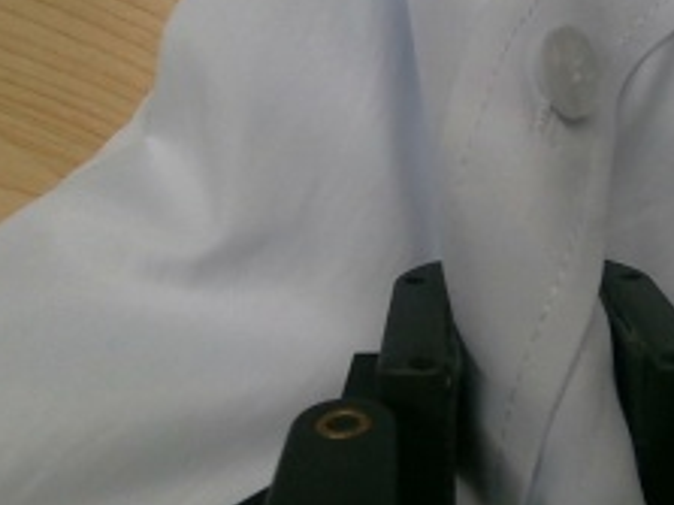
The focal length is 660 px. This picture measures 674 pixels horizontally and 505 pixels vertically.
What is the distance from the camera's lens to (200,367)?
0.349ft

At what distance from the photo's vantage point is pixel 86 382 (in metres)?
0.106

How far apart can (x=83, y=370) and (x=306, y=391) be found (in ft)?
0.109

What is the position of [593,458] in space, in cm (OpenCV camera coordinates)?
(2.9, 2.3, 7.0)

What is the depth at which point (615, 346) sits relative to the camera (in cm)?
7.7

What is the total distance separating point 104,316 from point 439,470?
61 mm

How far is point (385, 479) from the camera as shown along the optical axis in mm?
60

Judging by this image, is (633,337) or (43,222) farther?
(43,222)

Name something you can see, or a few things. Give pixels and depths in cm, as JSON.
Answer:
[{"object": "white button", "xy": [572, 71], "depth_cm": 8.9}]

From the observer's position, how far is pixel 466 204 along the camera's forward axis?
87 millimetres

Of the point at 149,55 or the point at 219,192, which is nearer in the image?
the point at 219,192

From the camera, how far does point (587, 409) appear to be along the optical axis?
73 millimetres

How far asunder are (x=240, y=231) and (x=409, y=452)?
52mm

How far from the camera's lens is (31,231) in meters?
0.132

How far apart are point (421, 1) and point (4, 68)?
8.9 cm

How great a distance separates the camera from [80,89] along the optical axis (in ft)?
0.470

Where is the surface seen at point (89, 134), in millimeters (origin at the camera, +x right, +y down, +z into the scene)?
(-47, -23, 140)

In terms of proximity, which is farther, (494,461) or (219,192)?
(219,192)
